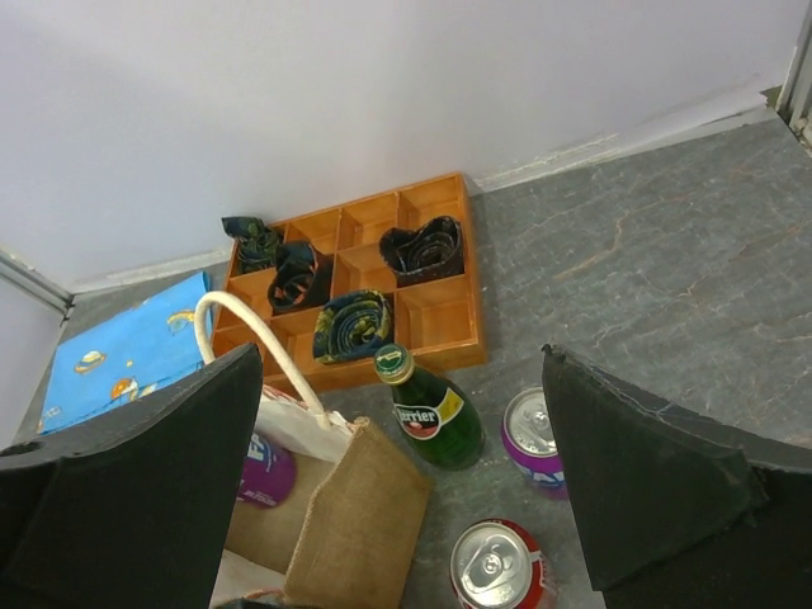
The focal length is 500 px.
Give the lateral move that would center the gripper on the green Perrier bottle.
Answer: 2.8 cm to the right
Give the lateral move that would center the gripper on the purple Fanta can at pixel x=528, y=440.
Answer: 9.1 cm to the right
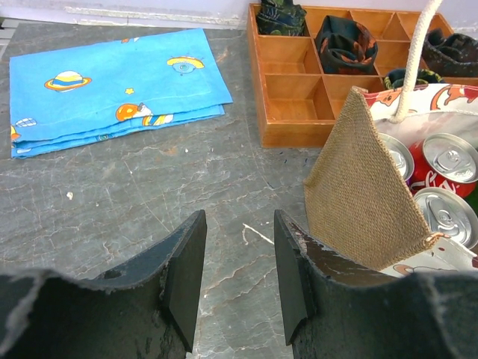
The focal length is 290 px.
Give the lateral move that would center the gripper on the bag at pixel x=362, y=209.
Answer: 9.8 cm to the right
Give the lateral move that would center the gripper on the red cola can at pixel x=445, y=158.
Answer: 17.9 cm to the right
